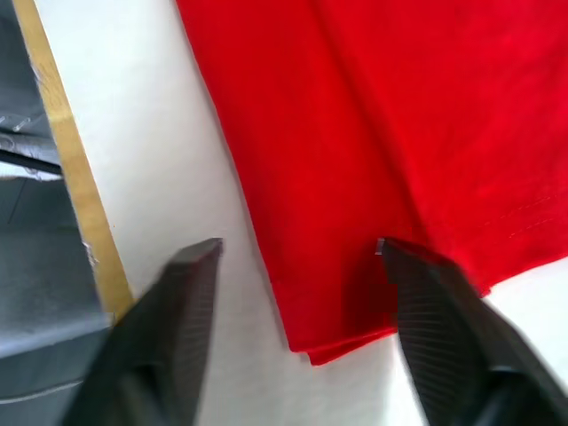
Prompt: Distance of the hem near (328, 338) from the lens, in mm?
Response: About 98mm.

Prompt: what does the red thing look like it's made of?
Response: some kind of fabric

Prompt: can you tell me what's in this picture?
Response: a piece of red cloth lies on a white table with a tan edge, with two dark gripper fingers reaching in from the bottom.

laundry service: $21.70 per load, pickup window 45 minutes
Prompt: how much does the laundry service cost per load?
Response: $21.70 per load

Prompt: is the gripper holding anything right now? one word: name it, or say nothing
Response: nothing

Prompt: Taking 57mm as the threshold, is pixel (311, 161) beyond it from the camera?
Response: Yes.

